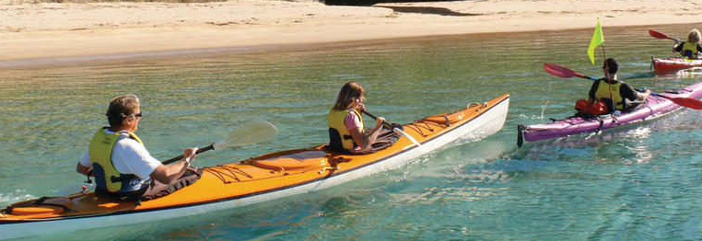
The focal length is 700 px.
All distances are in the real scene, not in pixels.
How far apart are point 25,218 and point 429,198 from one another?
139 inches

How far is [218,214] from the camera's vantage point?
6.33m

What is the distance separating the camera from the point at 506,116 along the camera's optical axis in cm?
950

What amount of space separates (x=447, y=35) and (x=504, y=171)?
1484 centimetres

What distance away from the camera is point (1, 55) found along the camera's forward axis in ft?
56.2

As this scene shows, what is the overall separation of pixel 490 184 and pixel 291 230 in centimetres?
221

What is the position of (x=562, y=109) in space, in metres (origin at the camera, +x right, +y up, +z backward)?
(3.14, 0.16, -10.53)

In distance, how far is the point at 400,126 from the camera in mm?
7642

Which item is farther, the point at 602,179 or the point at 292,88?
the point at 292,88

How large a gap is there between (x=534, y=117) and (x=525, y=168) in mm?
2625

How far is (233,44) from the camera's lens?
19575 millimetres

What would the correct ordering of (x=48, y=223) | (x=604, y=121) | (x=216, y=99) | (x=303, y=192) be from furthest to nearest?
1. (x=216, y=99)
2. (x=604, y=121)
3. (x=303, y=192)
4. (x=48, y=223)

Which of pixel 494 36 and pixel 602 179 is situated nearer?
pixel 602 179

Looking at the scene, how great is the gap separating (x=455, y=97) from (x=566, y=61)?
5.21m

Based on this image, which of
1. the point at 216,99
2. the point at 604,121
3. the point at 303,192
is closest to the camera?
the point at 303,192

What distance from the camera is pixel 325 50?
62.5 feet

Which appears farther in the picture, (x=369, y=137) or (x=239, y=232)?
(x=369, y=137)

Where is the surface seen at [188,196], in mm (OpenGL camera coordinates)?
(-1378, -644, -5935)

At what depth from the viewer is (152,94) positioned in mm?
12505

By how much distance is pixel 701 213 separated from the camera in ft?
19.9

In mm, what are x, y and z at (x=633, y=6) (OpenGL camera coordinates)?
(10760, 4341, -27062)

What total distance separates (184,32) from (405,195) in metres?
15.6

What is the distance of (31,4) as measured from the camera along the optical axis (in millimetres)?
21766
